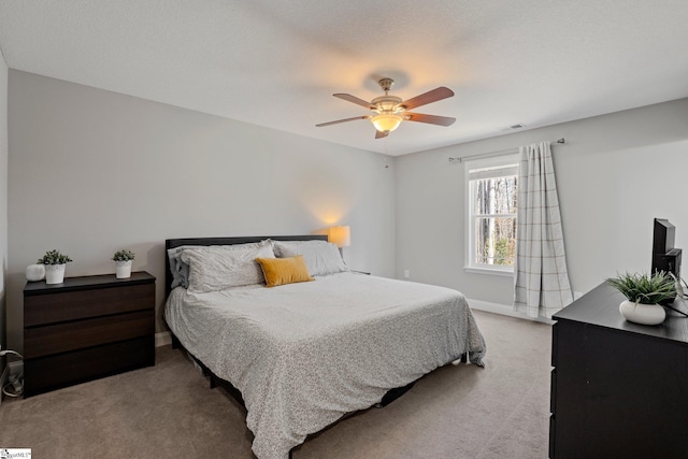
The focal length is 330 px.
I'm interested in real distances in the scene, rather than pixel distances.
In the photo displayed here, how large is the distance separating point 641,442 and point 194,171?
3760 millimetres

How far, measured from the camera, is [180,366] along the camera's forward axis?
280 cm

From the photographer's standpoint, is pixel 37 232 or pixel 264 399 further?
pixel 37 232

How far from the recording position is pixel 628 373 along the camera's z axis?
1.22m

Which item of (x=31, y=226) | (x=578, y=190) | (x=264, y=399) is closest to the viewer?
(x=264, y=399)

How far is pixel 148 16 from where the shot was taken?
6.23 feet

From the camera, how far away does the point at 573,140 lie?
12.4 feet

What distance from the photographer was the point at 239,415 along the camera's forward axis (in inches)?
82.0

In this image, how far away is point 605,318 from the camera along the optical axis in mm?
1374

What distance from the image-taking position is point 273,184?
4094 mm

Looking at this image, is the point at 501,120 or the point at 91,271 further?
the point at 501,120

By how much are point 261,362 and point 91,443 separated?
110cm

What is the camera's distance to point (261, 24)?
6.39 feet

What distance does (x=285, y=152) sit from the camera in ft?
13.8

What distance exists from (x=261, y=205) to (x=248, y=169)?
0.46 metres

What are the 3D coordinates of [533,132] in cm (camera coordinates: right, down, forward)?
(236, -120, 408)

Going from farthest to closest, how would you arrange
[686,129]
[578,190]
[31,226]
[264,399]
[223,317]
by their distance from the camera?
[578,190] > [686,129] > [31,226] > [223,317] > [264,399]

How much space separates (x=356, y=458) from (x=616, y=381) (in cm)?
124

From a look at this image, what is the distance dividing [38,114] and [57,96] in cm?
21

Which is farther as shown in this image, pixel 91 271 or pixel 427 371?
pixel 91 271

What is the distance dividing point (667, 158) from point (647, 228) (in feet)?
2.28

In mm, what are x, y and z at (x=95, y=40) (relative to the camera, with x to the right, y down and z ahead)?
(-1621, -1232, 2139)

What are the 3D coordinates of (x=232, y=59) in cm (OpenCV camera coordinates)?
(-80, -122, 237)
